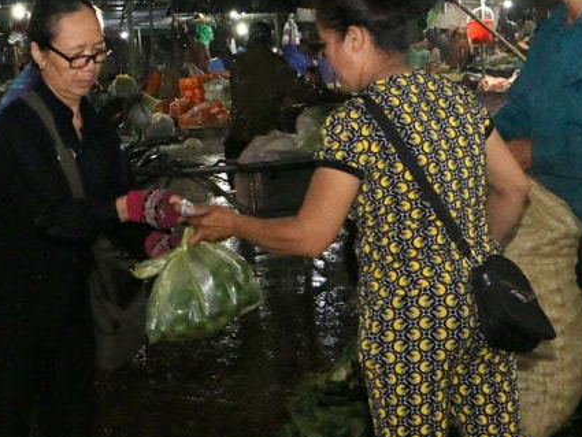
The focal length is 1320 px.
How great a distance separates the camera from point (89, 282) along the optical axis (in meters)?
4.16

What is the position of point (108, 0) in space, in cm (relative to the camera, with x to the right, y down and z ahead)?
(-190, -227, 1380)

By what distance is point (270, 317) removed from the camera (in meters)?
9.27

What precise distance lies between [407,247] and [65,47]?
3.78 ft

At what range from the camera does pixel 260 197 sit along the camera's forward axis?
31.3ft

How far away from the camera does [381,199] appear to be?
3606 millimetres

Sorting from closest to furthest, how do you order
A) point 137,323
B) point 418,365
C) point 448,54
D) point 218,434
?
1. point 418,365
2. point 137,323
3. point 218,434
4. point 448,54

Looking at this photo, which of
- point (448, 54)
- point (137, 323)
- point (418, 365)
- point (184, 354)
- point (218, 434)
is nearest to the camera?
point (418, 365)

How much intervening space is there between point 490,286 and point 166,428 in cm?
352

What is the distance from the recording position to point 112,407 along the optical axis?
23.7 feet

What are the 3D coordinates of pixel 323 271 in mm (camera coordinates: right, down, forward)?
(268, 439, 10890)

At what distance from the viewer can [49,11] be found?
382cm

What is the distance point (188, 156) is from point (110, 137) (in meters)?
9.20

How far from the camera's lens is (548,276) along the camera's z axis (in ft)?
15.4

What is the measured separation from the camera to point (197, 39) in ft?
94.7

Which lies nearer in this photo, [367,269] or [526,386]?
[367,269]

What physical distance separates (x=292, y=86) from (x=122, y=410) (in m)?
5.94

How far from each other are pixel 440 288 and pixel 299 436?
2.00m

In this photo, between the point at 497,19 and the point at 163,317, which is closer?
the point at 163,317

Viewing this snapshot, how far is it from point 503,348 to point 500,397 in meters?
0.20

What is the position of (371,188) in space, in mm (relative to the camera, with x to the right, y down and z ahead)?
(219, -81, 3615)

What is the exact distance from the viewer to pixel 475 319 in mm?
3661
